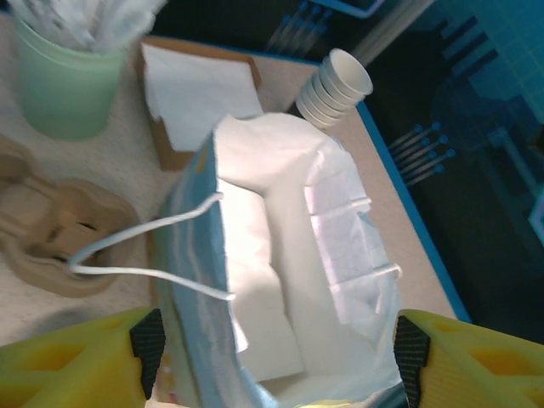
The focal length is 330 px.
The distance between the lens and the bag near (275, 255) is 38 cm.
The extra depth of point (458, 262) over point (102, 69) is 43 cm.
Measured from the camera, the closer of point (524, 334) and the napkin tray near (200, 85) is the napkin tray near (200, 85).
